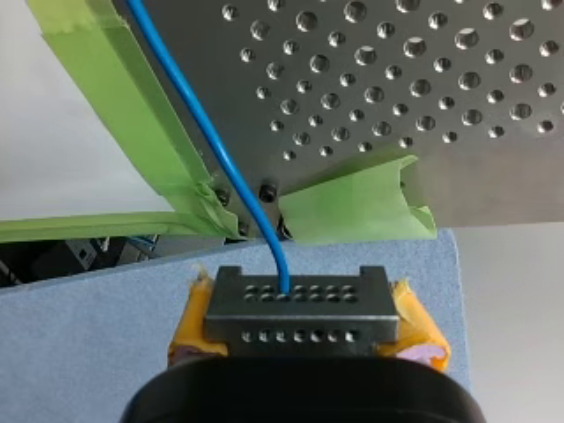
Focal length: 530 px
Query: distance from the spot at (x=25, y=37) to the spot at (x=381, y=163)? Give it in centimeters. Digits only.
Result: 17.9
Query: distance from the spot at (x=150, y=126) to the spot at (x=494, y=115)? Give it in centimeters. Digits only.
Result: 16.9
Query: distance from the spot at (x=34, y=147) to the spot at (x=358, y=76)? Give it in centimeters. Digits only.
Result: 19.5
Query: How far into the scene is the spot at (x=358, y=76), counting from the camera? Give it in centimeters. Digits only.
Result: 23.4
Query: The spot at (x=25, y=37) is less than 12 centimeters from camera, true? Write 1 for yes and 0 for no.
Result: 0
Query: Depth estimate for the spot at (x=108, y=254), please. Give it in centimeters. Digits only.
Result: 95.8
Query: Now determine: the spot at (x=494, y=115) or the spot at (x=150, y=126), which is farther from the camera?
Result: spot at (x=150, y=126)
